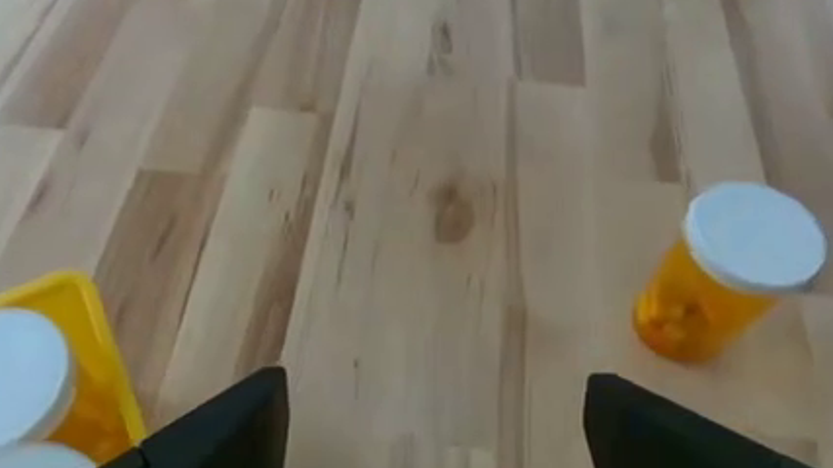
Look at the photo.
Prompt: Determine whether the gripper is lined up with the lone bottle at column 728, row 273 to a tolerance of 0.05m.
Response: No.

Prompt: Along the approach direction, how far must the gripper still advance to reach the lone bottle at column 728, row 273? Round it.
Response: Around 0.10m to go.

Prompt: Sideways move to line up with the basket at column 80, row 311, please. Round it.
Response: It comes to 0.11m left.

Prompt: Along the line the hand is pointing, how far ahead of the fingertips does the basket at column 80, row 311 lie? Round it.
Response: Approximately 0.09m.

